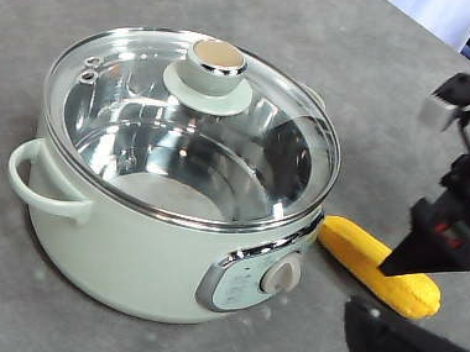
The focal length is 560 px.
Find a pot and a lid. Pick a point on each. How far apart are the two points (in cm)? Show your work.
Pot: at (186, 161), depth ≈ 56.6 cm
Lid: at (177, 122), depth ≈ 53.2 cm
Offset in the image plane ≈ 3.5 cm
Depth offset = 56.6 - 53.2 = 3.4 cm
Straight-line distance = √(offset in the image plane² + depth offset²) = √(3.5² + 3.4²) = 4.9 cm
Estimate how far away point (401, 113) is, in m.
0.785
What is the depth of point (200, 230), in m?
0.369
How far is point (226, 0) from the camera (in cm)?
90.8
